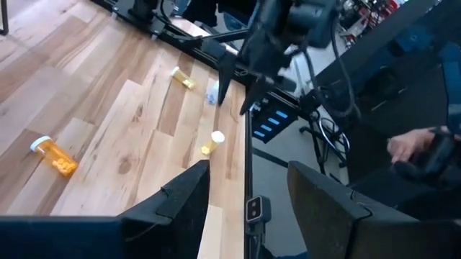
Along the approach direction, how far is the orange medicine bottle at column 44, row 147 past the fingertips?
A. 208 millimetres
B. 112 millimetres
A
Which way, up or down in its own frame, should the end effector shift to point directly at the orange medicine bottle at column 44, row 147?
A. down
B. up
A
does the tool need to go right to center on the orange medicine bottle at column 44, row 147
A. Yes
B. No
B
